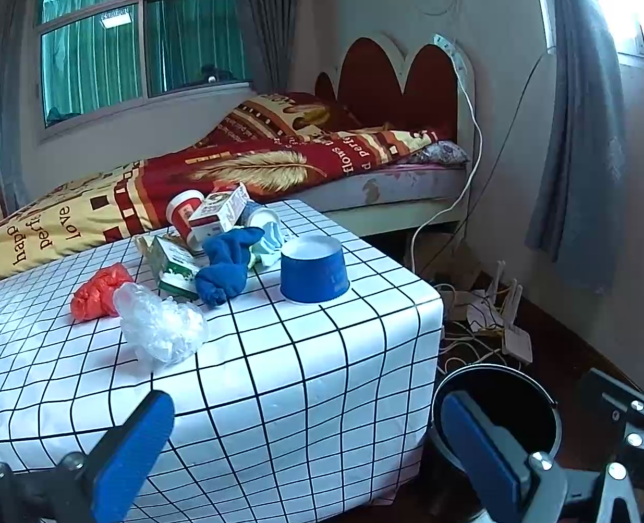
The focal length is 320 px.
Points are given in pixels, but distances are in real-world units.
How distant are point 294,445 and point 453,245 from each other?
104.9cm

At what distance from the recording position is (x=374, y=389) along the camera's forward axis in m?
0.33

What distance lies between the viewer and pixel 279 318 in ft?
1.05

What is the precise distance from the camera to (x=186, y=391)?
0.782ft

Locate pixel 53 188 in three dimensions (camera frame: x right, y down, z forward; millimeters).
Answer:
(-1803, -579, 1559)

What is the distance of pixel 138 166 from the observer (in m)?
1.24

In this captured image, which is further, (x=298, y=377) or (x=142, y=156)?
(x=142, y=156)

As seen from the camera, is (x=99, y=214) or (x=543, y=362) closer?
(x=99, y=214)

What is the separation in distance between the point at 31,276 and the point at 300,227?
619 mm

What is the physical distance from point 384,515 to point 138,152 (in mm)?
2258

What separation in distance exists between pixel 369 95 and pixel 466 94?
2.139 feet

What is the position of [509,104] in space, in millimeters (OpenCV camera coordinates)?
(634, -549, 848)

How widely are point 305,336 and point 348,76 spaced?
1.77 metres

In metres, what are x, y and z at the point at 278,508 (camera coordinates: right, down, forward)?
(-0.058, 0.343, 0.343)

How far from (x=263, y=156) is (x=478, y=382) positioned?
0.74 m

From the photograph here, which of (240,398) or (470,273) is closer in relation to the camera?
(240,398)

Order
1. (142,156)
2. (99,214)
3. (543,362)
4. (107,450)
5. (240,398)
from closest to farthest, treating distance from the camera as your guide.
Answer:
(107,450)
(240,398)
(99,214)
(543,362)
(142,156)

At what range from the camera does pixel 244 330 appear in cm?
30.6

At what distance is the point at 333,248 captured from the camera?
344 mm

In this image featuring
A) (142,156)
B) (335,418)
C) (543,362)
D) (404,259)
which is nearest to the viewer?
(335,418)

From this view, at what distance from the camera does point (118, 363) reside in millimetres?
263

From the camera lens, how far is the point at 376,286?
0.36 meters

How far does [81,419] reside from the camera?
197 mm
